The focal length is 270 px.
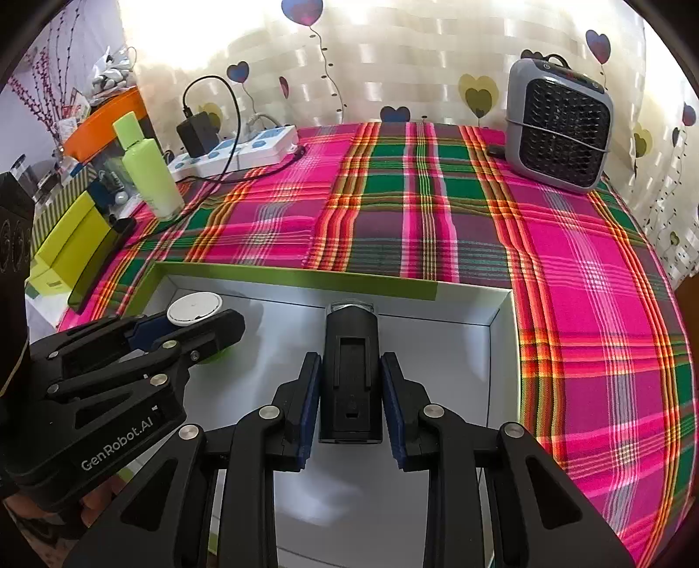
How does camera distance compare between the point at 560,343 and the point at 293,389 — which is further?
the point at 560,343

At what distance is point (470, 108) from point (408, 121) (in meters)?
0.11

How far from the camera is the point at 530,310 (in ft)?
0.45

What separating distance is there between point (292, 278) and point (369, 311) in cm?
4.7

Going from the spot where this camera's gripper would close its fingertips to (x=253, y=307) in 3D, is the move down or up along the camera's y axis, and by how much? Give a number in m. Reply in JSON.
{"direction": "up", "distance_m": 0.027}

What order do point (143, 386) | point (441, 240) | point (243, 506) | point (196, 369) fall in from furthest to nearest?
point (441, 240) → point (196, 369) → point (143, 386) → point (243, 506)

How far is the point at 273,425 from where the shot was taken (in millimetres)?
72

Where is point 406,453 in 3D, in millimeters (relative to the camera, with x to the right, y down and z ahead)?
(17, 45, 65)

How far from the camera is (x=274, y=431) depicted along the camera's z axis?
72 millimetres

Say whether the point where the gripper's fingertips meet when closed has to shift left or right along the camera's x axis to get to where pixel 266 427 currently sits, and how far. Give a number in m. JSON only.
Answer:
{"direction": "left", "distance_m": 0.025}

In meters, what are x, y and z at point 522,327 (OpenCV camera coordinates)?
(0.103, 0.020, 0.133)

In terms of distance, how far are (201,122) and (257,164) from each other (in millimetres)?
134

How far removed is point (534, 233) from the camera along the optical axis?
0.570 feet

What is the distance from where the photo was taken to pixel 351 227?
7.94 inches

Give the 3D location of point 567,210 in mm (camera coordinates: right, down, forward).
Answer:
(211, -79, 184)

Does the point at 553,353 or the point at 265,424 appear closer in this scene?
the point at 265,424

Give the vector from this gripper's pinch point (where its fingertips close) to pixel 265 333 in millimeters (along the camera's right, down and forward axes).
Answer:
(-51, -12, 30)

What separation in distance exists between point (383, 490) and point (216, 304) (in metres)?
0.13

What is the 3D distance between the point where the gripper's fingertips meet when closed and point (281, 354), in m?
0.04

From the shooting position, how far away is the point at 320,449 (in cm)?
11.6

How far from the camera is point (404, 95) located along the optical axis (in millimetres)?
316

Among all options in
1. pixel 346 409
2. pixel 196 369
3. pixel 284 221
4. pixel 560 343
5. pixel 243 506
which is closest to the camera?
pixel 243 506

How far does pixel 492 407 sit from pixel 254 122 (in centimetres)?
41.8

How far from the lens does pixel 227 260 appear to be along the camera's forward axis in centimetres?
20.7

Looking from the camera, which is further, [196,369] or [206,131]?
[206,131]

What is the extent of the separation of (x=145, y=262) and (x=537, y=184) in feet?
1.41

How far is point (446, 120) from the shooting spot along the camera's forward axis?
33.9cm
